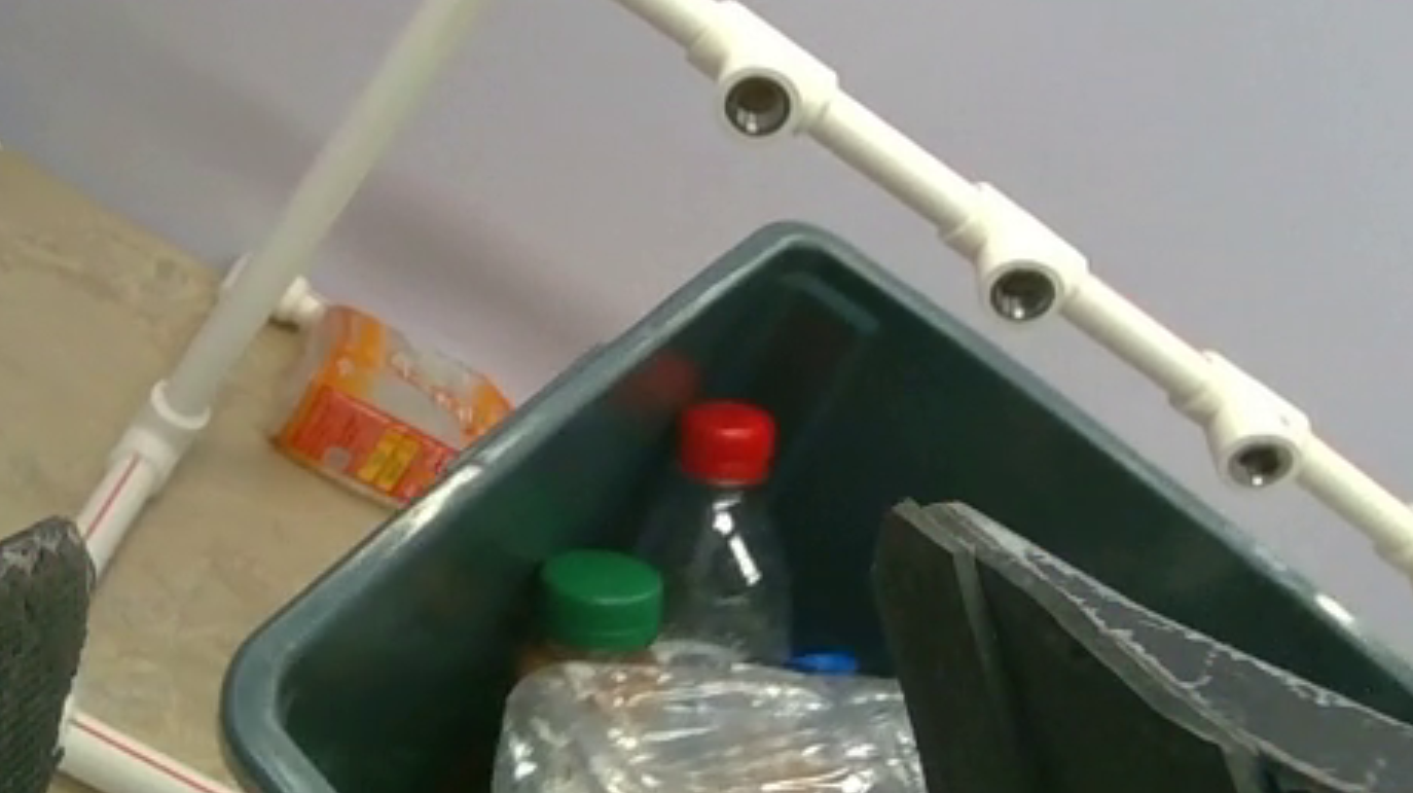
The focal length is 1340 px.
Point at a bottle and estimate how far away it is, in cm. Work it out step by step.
Location: (708, 538)
Edge pixels: (639, 542), (774, 528)
Size in pixels = √((774 - 639)² + (542 - 528)²) = 136 px
Physical size ≈ 4.7 cm
Distance = focal length · physical size / size in pixels = 1340 · 4.7 / 136 = 46.3 cm
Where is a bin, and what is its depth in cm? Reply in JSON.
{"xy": [917, 421], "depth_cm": 45.6}
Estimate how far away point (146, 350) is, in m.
0.806
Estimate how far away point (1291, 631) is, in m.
0.415
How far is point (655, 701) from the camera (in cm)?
36.8
